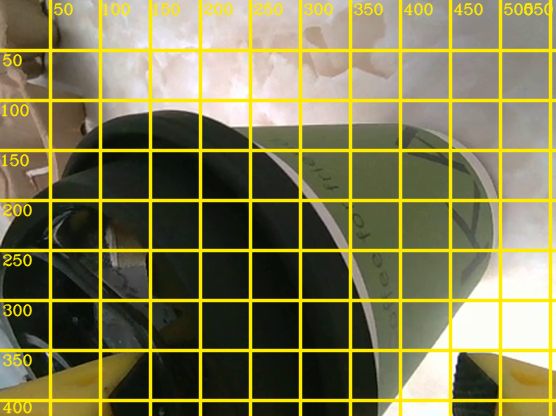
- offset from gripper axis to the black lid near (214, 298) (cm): left 1.4 / up 2.6
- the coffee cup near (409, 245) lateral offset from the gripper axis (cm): right 2.1
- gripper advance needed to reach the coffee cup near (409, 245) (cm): 2.0
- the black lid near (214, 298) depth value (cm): 7.4
